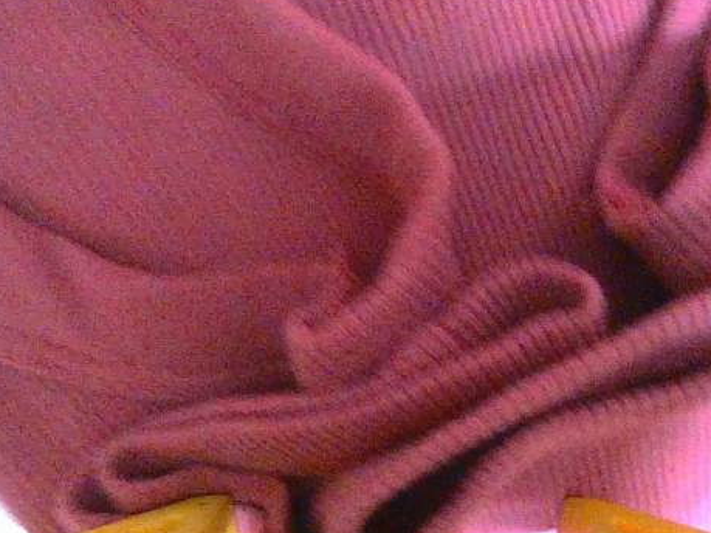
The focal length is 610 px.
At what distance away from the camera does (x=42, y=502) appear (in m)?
0.09

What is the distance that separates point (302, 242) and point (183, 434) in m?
0.03

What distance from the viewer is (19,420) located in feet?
0.29

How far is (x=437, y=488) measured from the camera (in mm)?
84

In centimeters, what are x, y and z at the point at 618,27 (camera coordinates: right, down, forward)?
(3.7, -3.4, 8.7)

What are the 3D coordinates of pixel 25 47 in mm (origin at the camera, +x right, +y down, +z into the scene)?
(-40, -27, 78)

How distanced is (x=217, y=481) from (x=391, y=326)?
3.3 centimetres

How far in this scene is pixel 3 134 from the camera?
0.264 ft

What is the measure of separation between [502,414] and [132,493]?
2.05 inches

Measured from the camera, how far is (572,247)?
0.299 ft

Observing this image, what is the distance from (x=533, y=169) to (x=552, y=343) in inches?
1.01

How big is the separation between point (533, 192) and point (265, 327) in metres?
0.04

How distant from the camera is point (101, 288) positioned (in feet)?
0.27

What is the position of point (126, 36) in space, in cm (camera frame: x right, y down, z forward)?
(-2.8, -2.9, 7.9)

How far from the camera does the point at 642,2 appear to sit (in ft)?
0.28

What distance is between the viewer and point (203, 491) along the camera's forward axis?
0.282 feet

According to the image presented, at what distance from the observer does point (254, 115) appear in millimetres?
83
